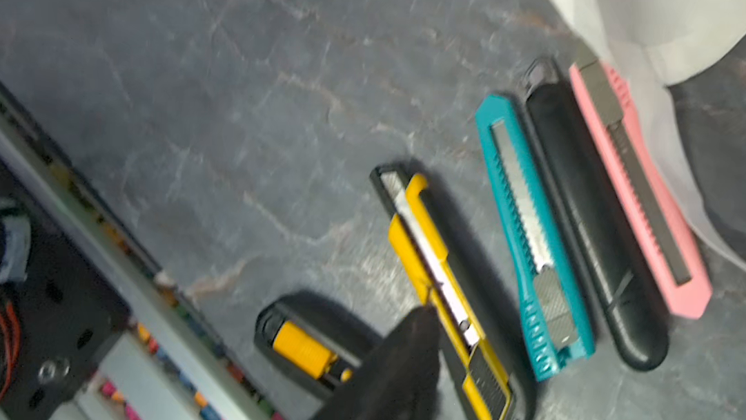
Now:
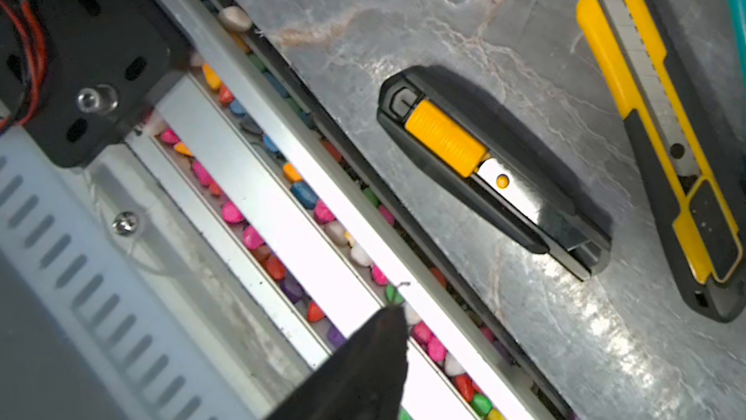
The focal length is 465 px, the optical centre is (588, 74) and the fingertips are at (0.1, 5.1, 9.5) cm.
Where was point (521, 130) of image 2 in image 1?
[364, 330]
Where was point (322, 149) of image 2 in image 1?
[227, 374]
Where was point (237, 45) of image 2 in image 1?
[165, 302]
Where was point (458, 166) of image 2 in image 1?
[311, 369]
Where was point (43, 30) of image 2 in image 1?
[20, 322]
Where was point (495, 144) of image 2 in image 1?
[339, 346]
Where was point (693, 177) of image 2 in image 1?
[474, 345]
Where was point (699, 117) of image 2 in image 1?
[478, 296]
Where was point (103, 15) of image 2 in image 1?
[64, 301]
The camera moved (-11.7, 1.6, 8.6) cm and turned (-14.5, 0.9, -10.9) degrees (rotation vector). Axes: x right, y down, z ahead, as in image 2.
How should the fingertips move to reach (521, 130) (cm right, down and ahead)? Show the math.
Match in image 1: (364, 330)
Lens distortion: small
With the camera's turn undone = (364, 330) rotated by (14.5, -0.9, 10.9) degrees = (344, 153)
Shift in x = 344 - 521 = -177 px
Pixels from centre = 344 - 588 = -244 px
Depth = (focal length * move right - pixels from centre * move ahead) / shift = (465 * (-11.7) - (-244) * 8.6) / (-177) = (-5440.5 - (-2098.4)) / (-177) = -3342.1 / (-177) = 18.9 cm
Right of the camera ~ -2.7 cm
Down from the camera ~ 2.1 cm
From the fingertips = (right, down, depth) - fingertips = (-2.7, 2.1, 18.9) - (0.1, 5.1, 9.5) = (-2.8, -3.0, 9.4) cm
Between the fingers? no
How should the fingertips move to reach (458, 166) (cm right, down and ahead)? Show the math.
Match in image 1: (311, 369)
Lens distortion: small
With the camera's turn undone = (311, 369) rotated by (14.5, -0.9, 10.9) degrees = (294, 176)
Shift in x = 294 - 458 = -164 px
Pixels from centre = 294 - 588 = -294 px
Depth = (focal length * move right - pixels from centre * move ahead) / shift = (465 * (-11.7) - (-294) * 8.6) / (-164) = (-5440.5 - (-2528.4)) / (-164) = -2912.1 / (-164) = 17.8 cm
Right of the camera ~ -5.0 cm
Down from the camera ~ 3.2 cm
From the fingertips = (right, down, depth) - fingertips = (-5.0, 3.2, 17.8) - (0.1, 5.1, 9.5) = (-5.1, -1.9, 8.3) cm
Between the fingers? no
